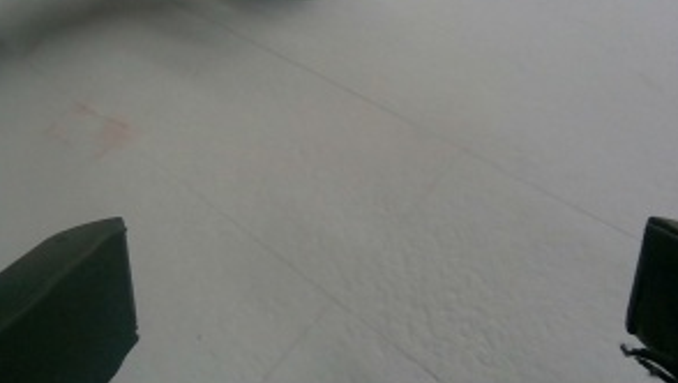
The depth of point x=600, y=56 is 10 in.
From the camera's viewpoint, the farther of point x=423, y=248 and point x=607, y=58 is point x=607, y=58.
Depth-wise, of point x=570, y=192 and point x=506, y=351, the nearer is point x=506, y=351.
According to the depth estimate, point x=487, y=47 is 11 in from the camera.
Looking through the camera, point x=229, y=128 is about 10 in away.
